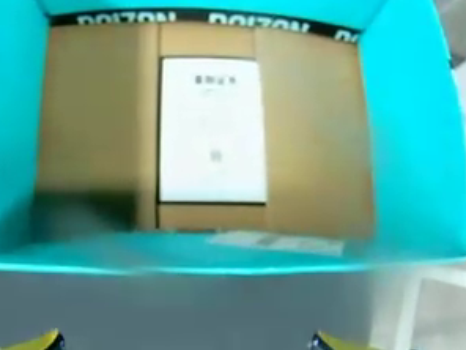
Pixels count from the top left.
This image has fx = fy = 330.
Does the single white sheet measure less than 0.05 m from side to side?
no
